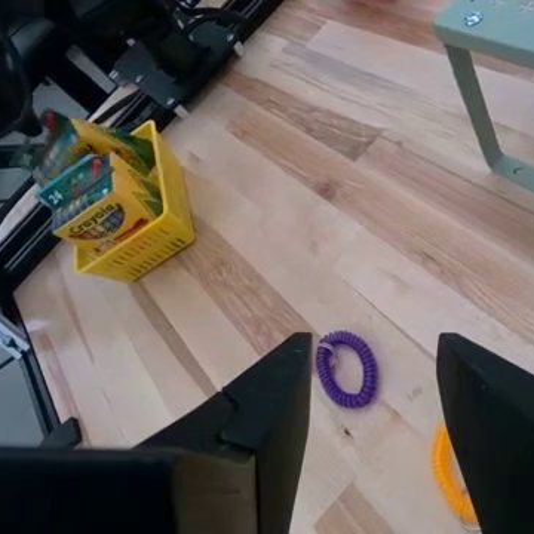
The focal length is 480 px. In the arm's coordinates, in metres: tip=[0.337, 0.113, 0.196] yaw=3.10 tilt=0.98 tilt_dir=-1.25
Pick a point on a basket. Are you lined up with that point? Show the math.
Basket: pixel (166, 236)
Spot straight below the gripper: (520, 469)
Offset right in the picture ≈ -0.275 m
Offset up in the picture ≈ 0.218 m
Picture right, in the arm's axes = (cos(yaw), sin(yaw)) = (cos(3.10), sin(3.10)) = (-0.999, 0.042)
Picture up, in the arm's axes = (-sin(yaw), cos(yaw)) = (-0.042, -0.999)
Move = offset right · picture right + offset up · picture up = -0.275 · (-0.999, 0.042) + 0.218 · (-0.042, -0.999) = (0.266, -0.229) m
New position = tip + move = (0.337, 0.113) + (0.266, -0.229) = (0.603, -0.116) m
Distance to move = √(0.266² + (-0.229)²) = 0.351 m
Lined up (within 0.02 m)? 0.351 ≥ 0.02, so no
